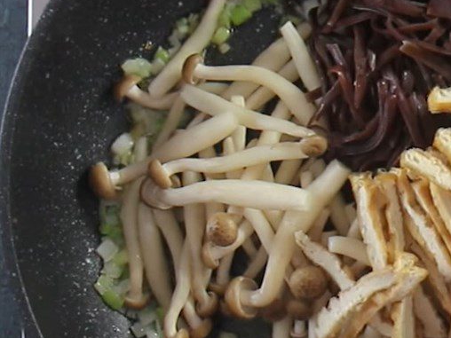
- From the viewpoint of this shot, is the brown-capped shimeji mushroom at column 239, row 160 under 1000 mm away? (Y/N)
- Y
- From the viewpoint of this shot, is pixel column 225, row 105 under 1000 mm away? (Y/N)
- Y
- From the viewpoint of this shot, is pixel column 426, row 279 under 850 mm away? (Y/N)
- Y
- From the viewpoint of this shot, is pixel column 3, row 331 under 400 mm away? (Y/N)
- N
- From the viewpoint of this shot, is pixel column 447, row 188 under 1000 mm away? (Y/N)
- Y
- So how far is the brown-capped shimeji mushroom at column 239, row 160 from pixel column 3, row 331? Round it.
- About 14 cm.
